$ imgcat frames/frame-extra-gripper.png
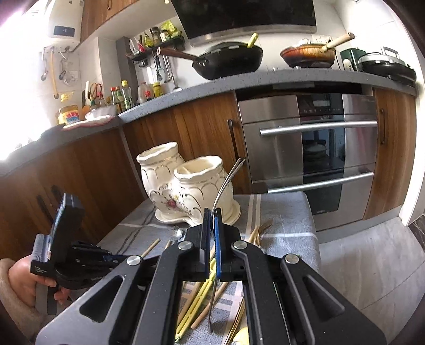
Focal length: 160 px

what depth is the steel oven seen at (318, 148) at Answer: Estimated at 48.8 centimetres.
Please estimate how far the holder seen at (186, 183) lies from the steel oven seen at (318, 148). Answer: 50.1 centimetres or so.
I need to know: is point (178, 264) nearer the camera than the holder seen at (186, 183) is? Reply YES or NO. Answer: YES
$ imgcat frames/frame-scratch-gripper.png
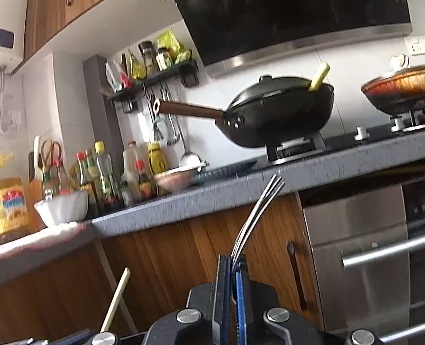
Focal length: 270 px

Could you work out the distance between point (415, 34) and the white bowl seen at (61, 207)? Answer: Estimated: 149.6 centimetres.
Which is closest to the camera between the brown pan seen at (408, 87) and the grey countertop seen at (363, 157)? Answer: The nearer one is the grey countertop.
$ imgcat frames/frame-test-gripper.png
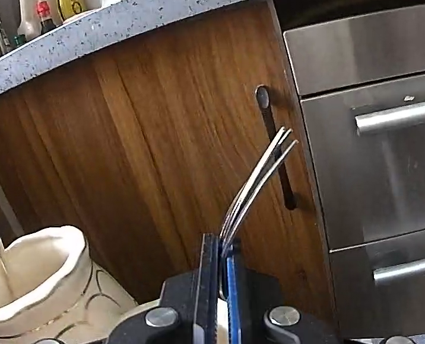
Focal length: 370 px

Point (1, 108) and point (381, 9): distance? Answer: 51.1 centimetres
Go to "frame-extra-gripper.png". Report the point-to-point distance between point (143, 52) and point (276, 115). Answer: Close to 99.4 centimetres.
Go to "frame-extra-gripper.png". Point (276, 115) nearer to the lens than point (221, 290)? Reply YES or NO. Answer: NO
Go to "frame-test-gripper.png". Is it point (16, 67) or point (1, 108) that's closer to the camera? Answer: Point (16, 67) is closest.
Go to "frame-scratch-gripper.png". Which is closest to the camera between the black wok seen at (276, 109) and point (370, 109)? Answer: The black wok seen at (276, 109), I think.
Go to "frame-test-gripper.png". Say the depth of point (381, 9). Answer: About 33.3 centimetres from the camera.
